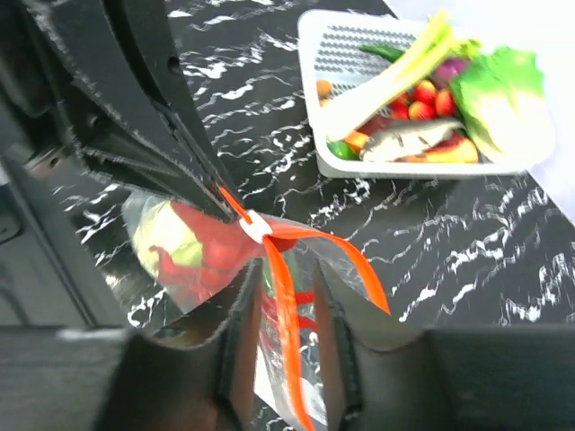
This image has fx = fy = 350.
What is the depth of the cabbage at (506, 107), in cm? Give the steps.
Physical size ≈ 17.0 cm
Edge pixels: (486, 55), (528, 163)
Apparent size = √((528 - 486)² + (163 - 55)²) = 116 px
Distance = focal length · physical size / apparent size = 350 · 17.0 / 116 = 51.3 cm
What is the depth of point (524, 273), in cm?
58.2
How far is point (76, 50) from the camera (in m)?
0.114
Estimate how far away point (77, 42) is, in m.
0.113
